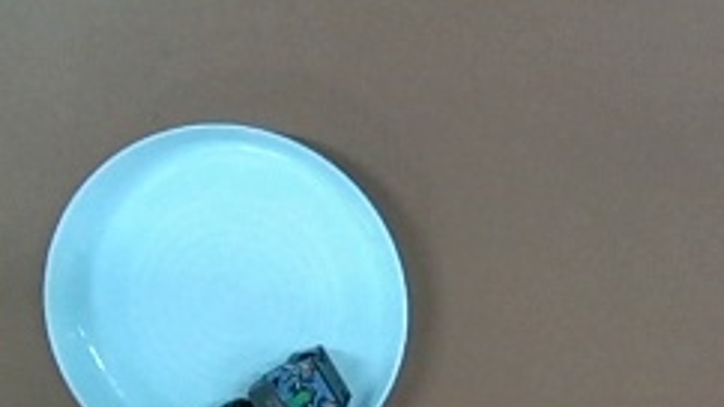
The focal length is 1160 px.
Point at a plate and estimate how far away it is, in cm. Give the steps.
Pixel: (216, 252)
Edges: (46, 303), (405, 303)
Apparent span = 405 − 46 = 359 px
True span ≈ 18.3 cm
Distance from the camera = focal length × true span ÷ apparent span = 1160 × 18.3 ÷ 359 = 59.1 cm
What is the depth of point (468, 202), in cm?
59.0
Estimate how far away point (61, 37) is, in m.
0.580
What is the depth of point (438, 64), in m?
0.578
